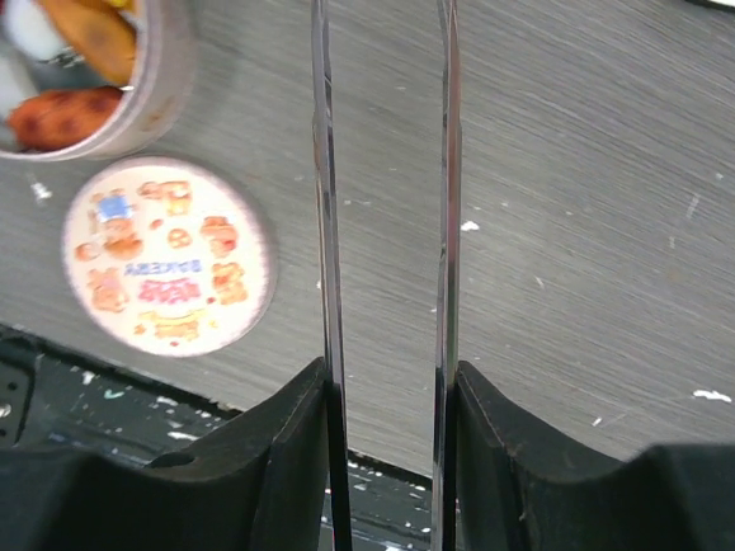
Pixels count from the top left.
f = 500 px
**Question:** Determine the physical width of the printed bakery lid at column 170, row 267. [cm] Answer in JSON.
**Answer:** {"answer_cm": 13.2}

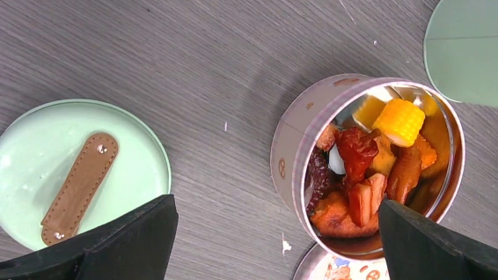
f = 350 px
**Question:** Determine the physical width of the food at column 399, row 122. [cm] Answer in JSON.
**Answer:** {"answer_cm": 3.3}

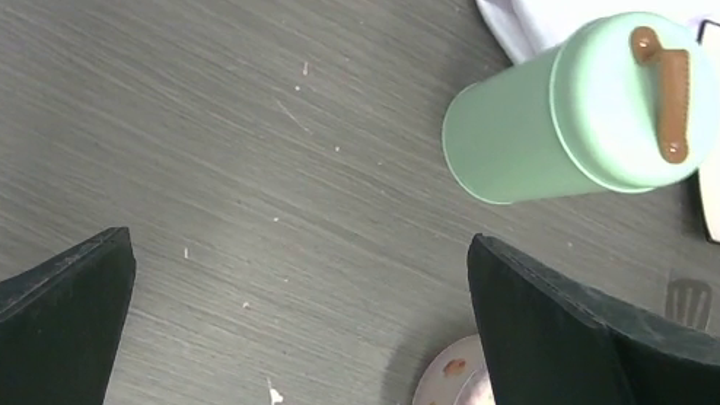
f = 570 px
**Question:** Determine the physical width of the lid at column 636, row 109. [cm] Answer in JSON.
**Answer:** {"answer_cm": 10.0}

